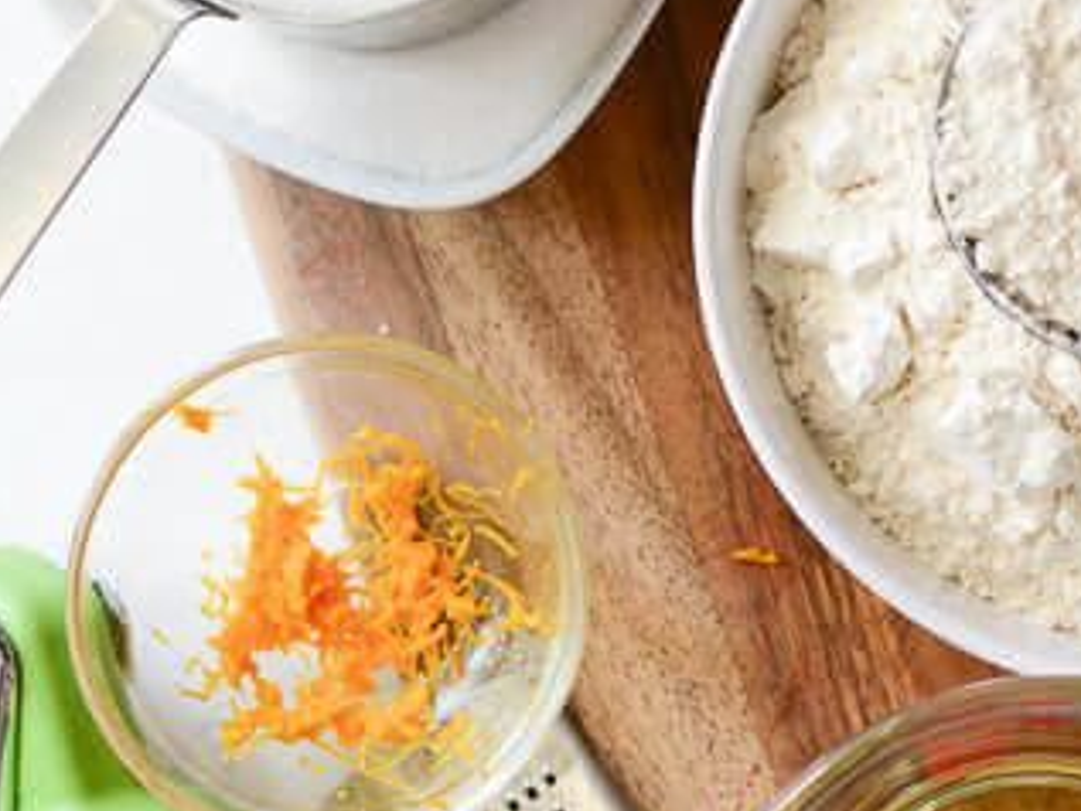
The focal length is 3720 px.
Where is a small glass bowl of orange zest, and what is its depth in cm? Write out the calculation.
Pixel: (325, 594)
Edge pixels: (175, 805), (475, 383)
Apparent size = √((475 - 175)² + (805 - 383)²) = 518 px
Actual size ≈ 10.2 cm
Depth = focal length × actual size / apparent size = 3720 × 10.2 / 518 = 73.3 cm
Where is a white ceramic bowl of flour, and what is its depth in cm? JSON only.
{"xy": [745, 301], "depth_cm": 71.2}
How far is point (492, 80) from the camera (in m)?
0.72
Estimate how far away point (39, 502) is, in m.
0.80
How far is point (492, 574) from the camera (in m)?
0.74
